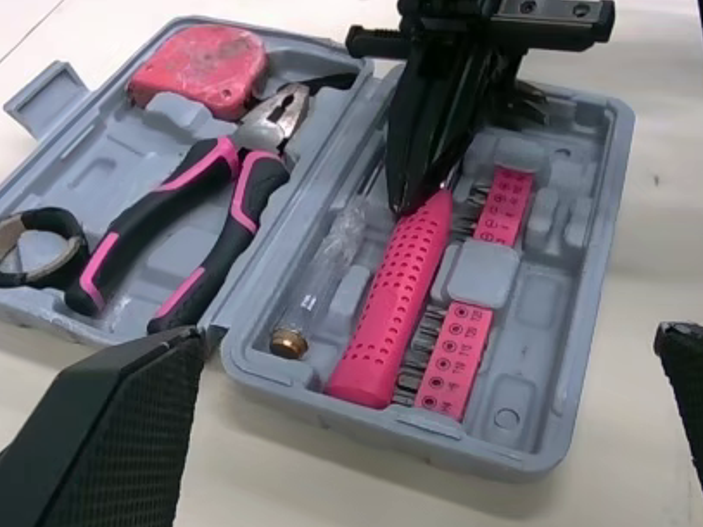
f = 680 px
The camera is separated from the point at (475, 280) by 24.9 cm.
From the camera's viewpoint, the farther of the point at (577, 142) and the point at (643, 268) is the point at (577, 142).
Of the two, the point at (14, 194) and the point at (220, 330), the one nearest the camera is the point at (220, 330).
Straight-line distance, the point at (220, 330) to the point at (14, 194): 12.0 cm.
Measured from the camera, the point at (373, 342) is 23.2 cm away.
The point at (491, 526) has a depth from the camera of 20.6 cm.
